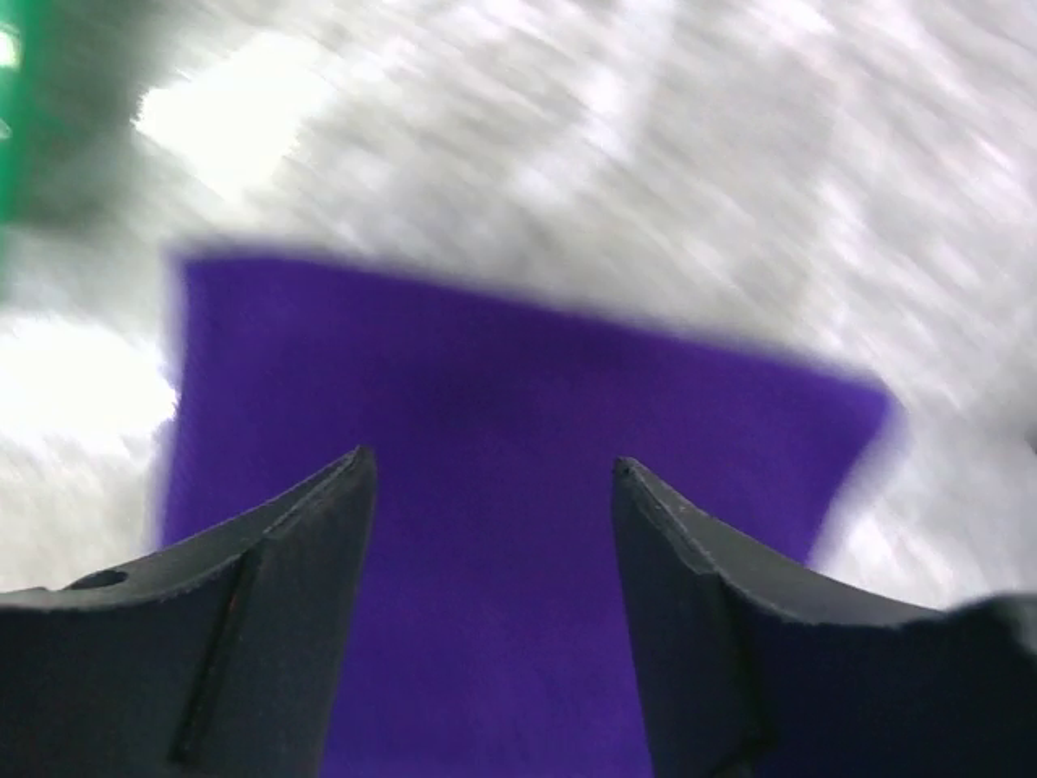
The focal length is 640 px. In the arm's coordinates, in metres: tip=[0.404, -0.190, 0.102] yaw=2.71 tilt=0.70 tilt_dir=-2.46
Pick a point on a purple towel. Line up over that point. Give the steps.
Purple towel: pixel (498, 409)
Where the gripper would land: (416, 382)
Gap right in the image ≈ 0.031 m
Gap up in the image ≈ -0.012 m
Image right, in the arm's axes = (cos(yaw), sin(yaw)) = (cos(2.71), sin(2.71)) = (-0.908, 0.418)
Image up, in the arm's axes = (-sin(yaw), cos(yaw)) = (-0.418, -0.908)
Move = gap right × image right + gap up × image up = 0.031 × (-0.908, 0.418) + (-0.012) × (-0.418, -0.908) = (-0.023, 0.024) m
New position = tip + move = (0.404, -0.190) + (-0.023, 0.024) = (0.381, -0.166) m
Distance to move = √((-0.023)² + 0.024²) = 0.033 m
Lined up before moving (within 0.02 m)? 0.033 ≥ 0.02, so no
